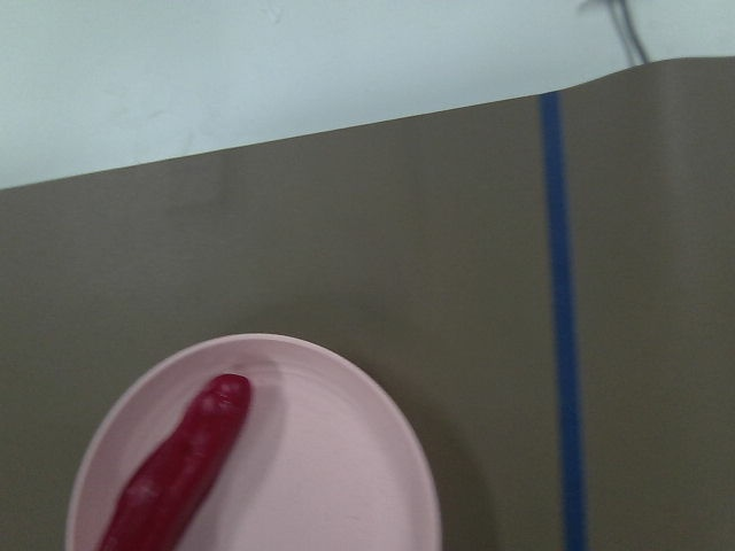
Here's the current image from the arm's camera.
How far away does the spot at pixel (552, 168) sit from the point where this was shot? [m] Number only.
0.276
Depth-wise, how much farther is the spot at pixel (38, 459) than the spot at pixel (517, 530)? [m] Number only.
0.078
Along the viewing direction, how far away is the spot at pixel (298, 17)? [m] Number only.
0.451
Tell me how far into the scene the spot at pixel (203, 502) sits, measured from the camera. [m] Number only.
0.283
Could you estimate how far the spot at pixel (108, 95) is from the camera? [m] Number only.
0.493
